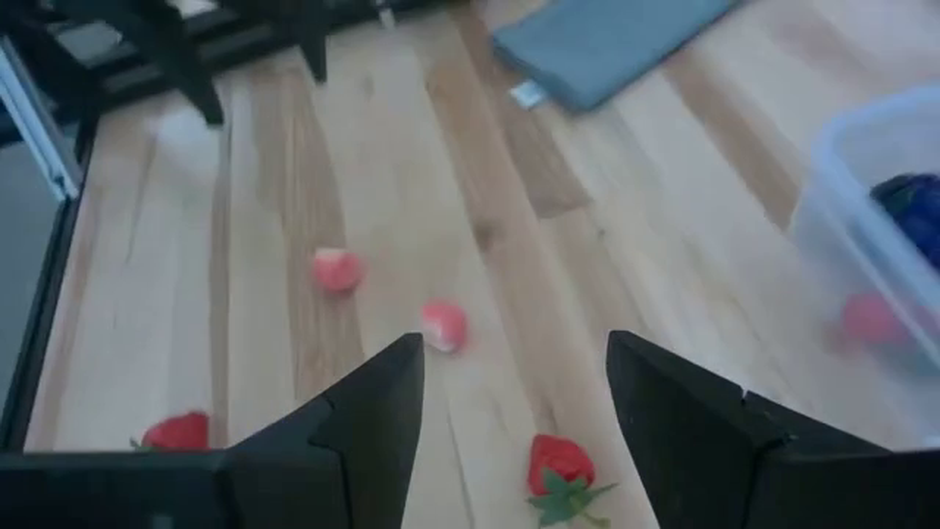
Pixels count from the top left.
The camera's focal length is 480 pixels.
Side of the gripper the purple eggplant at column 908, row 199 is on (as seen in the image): right
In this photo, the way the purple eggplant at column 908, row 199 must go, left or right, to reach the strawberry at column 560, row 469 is left.
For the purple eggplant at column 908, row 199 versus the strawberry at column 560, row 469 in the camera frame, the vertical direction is up.
